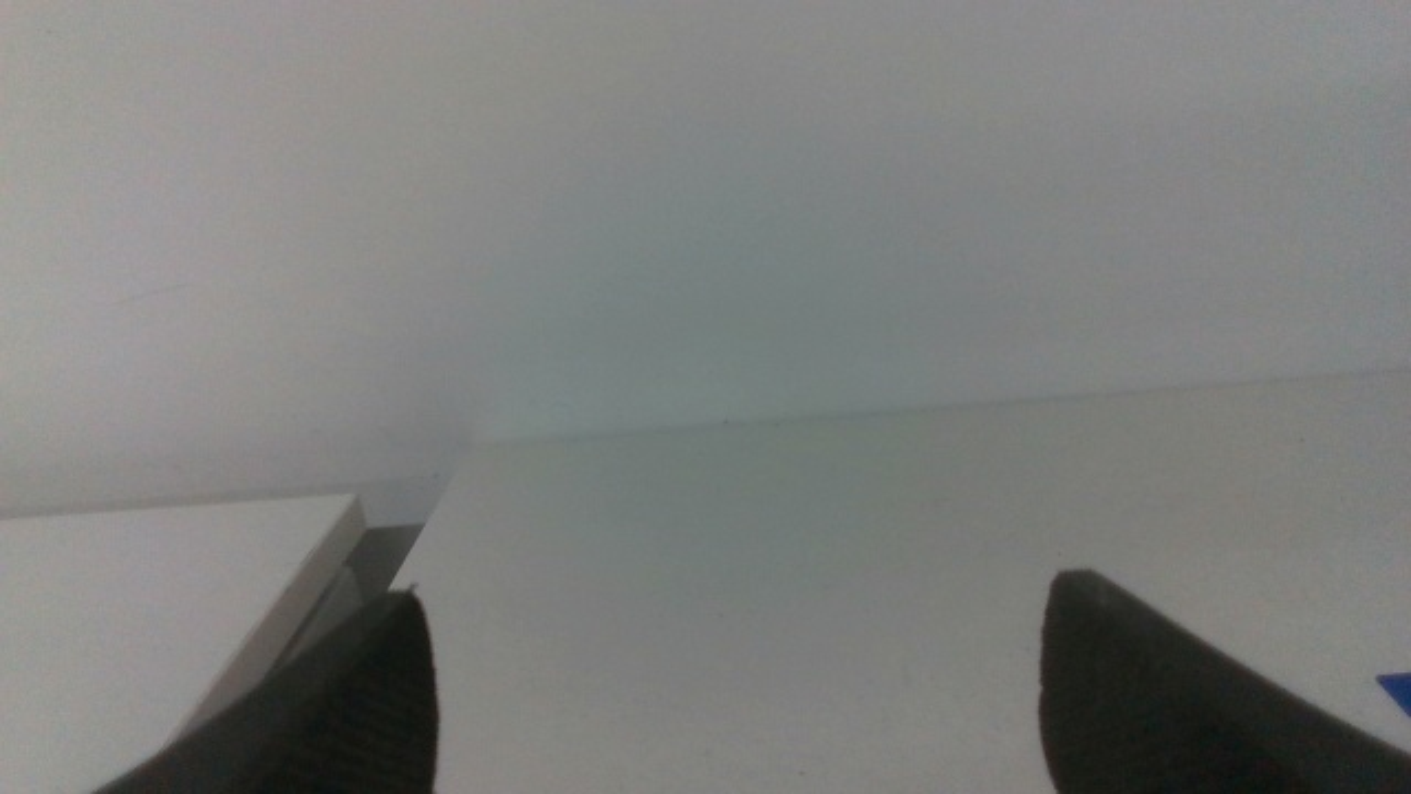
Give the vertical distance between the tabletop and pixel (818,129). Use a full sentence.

Pixel (818,129) is 18.5 centimeters above the tabletop.

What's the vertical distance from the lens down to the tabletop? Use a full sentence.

The camera is 27.4 centimeters above the tabletop.

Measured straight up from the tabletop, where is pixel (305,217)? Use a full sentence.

Measured up from the tabletop, pixel (305,217) is at 16.5 centimeters.

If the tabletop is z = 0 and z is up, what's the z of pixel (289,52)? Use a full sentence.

Measured up from the tabletop, pixel (289,52) is at 26.0 centimeters.

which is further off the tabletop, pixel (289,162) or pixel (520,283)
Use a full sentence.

The one that's higher is pixel (289,162).

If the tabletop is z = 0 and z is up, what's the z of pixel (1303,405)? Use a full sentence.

Pixel (1303,405) is 0.0 centimeters above the tabletop.

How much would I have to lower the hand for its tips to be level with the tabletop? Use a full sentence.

The fingertips are 20.1 centimeters off the tabletop.

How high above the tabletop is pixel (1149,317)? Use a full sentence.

Pixel (1149,317) is 4.9 centimeters above the tabletop.

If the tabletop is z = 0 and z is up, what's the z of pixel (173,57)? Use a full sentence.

Relative to the tabletop, the height of pixel (173,57) is 26.4 centimeters.

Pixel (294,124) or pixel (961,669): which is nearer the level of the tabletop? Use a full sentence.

The one that's lower is pixel (961,669).

